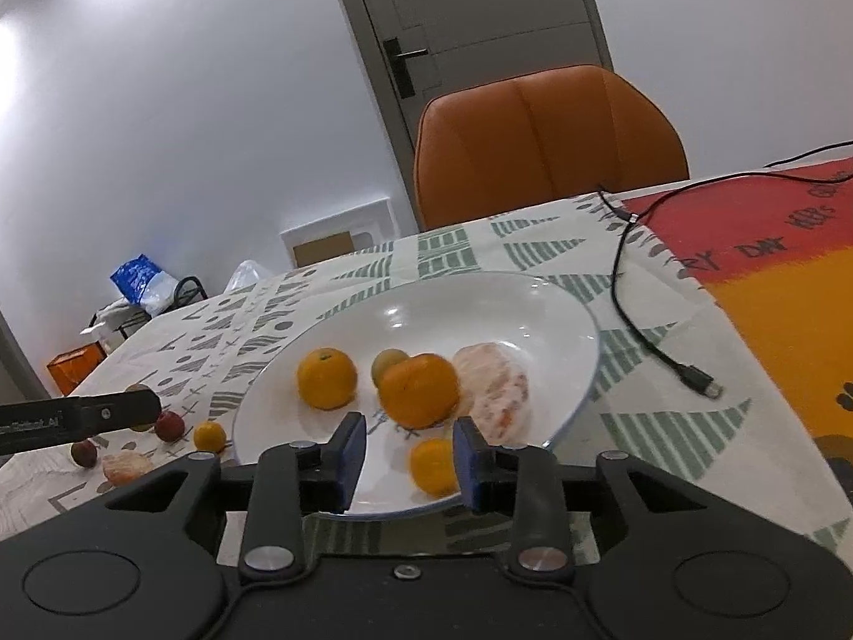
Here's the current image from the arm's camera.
A gripper closing on the small round orange fruit seen at (x=326, y=375) needs an opening of about 0.04 metres.
For the white plate seen at (x=537, y=319) versus the small red fruit seen at (x=170, y=426), the deeper object is the small red fruit.
distance from the small red fruit seen at (x=170, y=426) to the small round orange fruit seen at (x=326, y=375) is roughly 0.15 metres
